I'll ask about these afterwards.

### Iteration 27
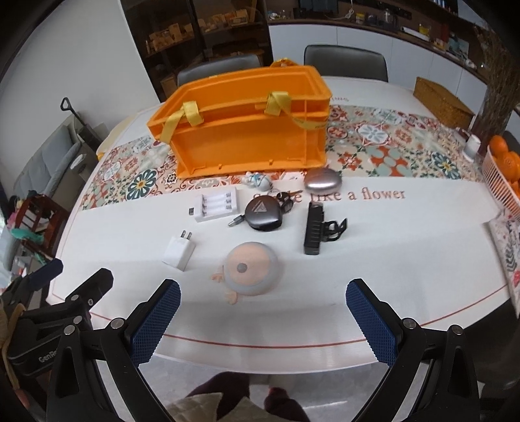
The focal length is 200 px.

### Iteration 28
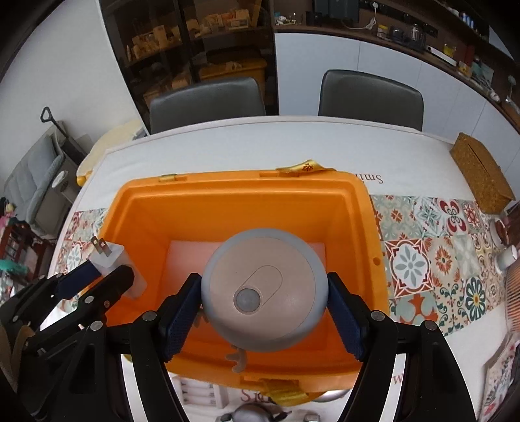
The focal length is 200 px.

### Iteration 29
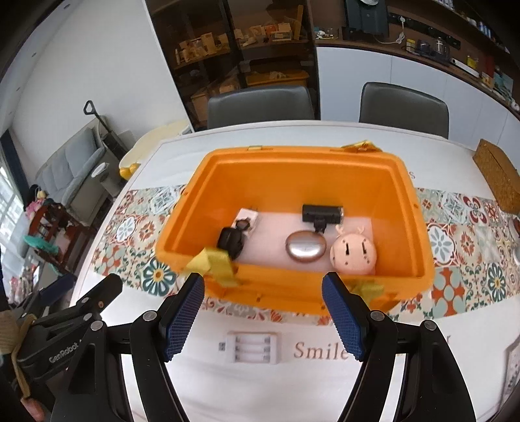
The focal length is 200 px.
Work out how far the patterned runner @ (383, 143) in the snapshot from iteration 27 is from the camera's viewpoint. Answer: The camera is 36.6 centimeters from the patterned runner @ (383, 143) in the snapshot from iteration 27.
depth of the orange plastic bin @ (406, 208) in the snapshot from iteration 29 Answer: It's about 18.8 centimeters away.
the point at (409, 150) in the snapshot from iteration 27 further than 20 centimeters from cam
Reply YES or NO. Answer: YES
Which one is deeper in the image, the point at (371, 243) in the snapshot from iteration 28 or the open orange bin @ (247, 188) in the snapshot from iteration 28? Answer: The open orange bin @ (247, 188) in the snapshot from iteration 28.
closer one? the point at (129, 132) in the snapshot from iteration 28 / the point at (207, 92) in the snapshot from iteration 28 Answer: Going with the point at (207, 92) in the snapshot from iteration 28.
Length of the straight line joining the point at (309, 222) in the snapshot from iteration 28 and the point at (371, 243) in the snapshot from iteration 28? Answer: I get 10.2 centimeters.
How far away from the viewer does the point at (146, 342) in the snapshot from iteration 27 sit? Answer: Looks like 6.9 centimeters.
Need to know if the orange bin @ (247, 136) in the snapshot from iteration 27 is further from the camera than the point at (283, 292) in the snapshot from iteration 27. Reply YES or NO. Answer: YES
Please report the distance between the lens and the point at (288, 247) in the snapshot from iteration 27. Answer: I'd say 27.9 centimeters.
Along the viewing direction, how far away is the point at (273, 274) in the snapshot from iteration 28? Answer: Somewhere near 9.5 centimeters.
